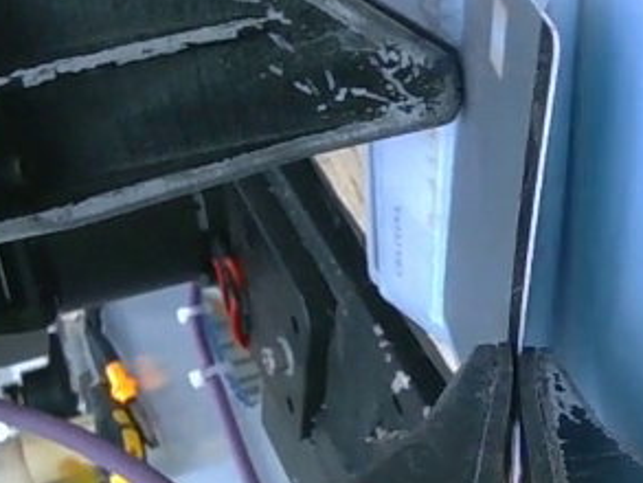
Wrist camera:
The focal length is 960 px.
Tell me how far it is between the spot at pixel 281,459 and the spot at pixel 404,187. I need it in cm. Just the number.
20.7

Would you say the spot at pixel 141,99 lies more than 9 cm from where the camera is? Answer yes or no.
yes

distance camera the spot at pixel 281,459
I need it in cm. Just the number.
38.4

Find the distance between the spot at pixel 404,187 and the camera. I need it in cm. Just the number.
20.3

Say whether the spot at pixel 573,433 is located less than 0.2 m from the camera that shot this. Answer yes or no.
yes

